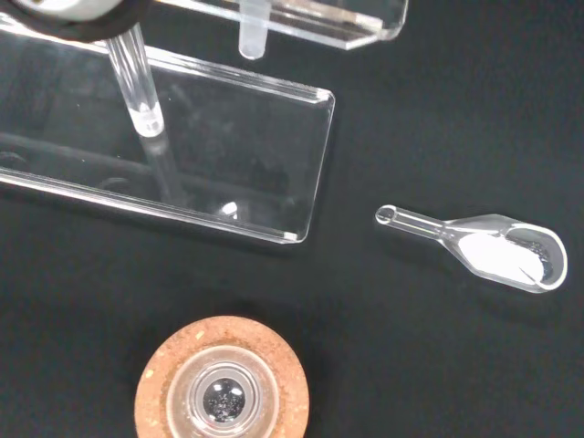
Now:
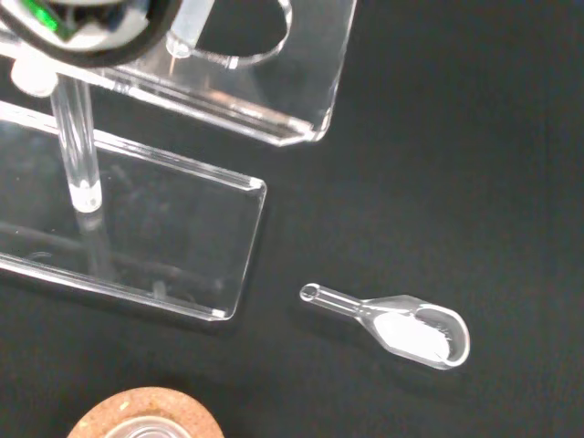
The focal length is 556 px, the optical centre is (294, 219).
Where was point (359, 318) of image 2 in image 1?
[441, 241]
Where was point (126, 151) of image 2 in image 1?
[183, 69]
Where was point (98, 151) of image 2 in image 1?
[153, 70]
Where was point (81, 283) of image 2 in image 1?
[151, 209]
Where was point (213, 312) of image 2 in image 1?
[285, 235]
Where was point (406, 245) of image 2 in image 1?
[495, 156]
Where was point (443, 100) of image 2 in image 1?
out of view
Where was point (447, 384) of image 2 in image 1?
[541, 307]
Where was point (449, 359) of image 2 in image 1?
[544, 281]
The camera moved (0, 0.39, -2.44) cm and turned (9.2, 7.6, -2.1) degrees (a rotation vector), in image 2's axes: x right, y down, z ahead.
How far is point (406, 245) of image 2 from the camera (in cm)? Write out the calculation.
Match in image 1: (495, 156)
Lens distortion: small
With the camera's turn undone = (495, 156) rotated by (-9.2, -7.6, 2.1) degrees = (415, 252)
Shift in x = 415 − 406 = 9 px, too small to triangulate
Depth by eye ≈ 37.6 cm
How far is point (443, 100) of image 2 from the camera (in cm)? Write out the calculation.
Match in image 1: out of view, so can't triangulate
Depth by eye ≈ 44.1 cm
